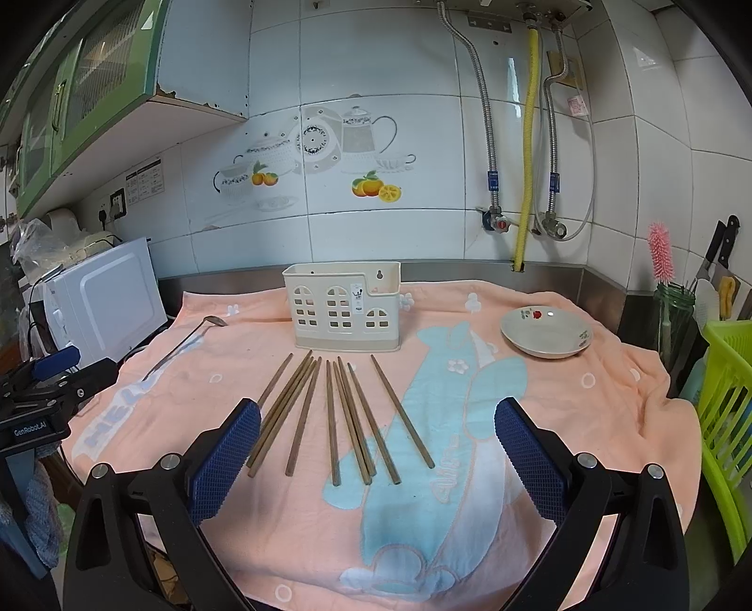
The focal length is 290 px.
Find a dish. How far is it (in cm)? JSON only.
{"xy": [545, 332], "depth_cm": 49.9}
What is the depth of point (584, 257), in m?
0.556
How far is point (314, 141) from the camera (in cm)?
50.8
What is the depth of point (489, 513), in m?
0.221
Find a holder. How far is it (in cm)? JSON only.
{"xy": [343, 308], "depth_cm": 47.2}
